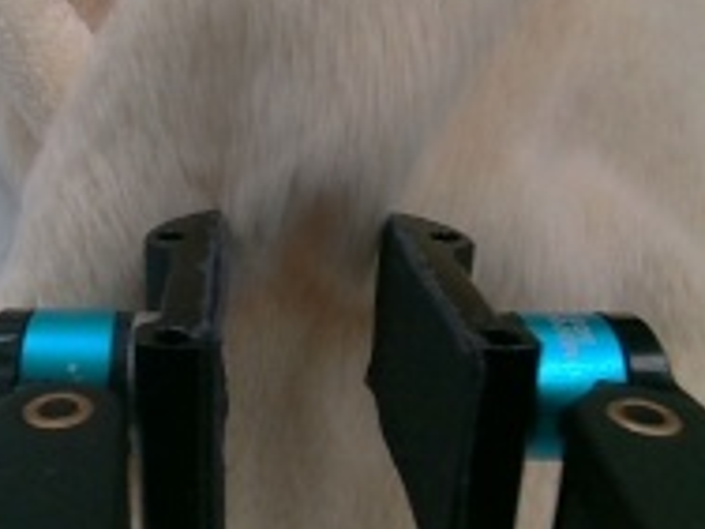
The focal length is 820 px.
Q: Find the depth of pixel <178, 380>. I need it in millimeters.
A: About 73 mm.
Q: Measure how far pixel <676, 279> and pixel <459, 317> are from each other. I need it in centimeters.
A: About 10.6 cm.
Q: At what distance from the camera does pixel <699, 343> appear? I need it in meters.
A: About 0.169 m.
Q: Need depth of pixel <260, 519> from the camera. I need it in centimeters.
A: About 12.2 cm.
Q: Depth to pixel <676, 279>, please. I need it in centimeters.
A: About 17.4 cm.
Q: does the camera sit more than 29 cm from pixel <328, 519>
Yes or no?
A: No.
